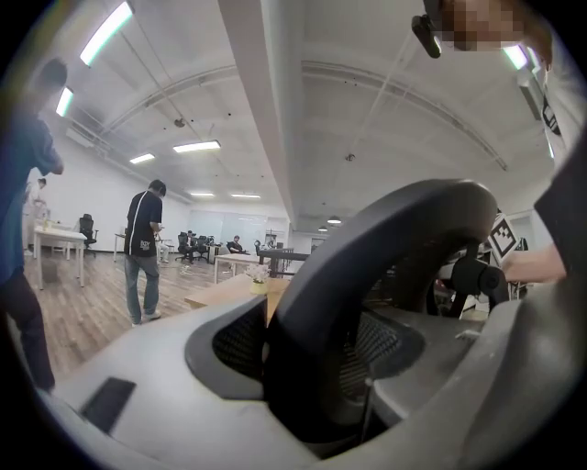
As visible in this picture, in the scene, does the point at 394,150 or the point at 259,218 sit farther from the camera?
the point at 259,218

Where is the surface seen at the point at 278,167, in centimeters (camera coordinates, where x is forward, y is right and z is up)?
(177.9, -30.1, 89.0)

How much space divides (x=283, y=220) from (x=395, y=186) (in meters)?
4.260

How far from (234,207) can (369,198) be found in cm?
542.2

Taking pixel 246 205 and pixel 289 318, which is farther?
pixel 246 205

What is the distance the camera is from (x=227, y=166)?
4.100m

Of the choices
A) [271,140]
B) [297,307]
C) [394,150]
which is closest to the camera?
[297,307]

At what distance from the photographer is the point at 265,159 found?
3745 millimetres

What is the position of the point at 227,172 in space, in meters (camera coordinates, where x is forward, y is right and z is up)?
(4.452, -2.667, 2.195)

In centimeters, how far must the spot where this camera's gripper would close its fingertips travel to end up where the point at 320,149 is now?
353.6

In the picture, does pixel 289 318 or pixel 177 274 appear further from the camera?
pixel 177 274

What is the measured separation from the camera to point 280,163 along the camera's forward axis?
1.691m

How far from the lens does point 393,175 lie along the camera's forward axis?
11.348 ft

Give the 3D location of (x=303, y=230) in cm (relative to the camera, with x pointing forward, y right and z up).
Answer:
(606.2, 12.3, 6.7)

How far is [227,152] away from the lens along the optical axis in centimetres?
339.5

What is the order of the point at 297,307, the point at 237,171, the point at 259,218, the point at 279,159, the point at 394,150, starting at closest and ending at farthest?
the point at 297,307
the point at 279,159
the point at 394,150
the point at 237,171
the point at 259,218

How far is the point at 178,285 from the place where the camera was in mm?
2212

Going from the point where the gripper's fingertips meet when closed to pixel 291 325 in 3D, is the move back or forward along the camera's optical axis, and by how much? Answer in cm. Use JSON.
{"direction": "back", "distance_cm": 2.6}

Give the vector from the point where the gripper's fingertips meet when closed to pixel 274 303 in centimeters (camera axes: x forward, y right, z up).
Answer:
(64.1, -15.9, -36.4)

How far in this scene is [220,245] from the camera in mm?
4790

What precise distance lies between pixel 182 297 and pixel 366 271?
2934 millimetres

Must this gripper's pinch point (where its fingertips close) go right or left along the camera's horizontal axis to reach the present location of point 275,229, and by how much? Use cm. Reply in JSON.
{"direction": "left", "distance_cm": 97.4}

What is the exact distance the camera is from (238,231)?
5.074 m

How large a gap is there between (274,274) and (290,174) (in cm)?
167.0

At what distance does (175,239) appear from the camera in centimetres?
429.1

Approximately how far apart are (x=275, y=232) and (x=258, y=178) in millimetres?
2187

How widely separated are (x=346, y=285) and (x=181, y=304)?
8.808 ft
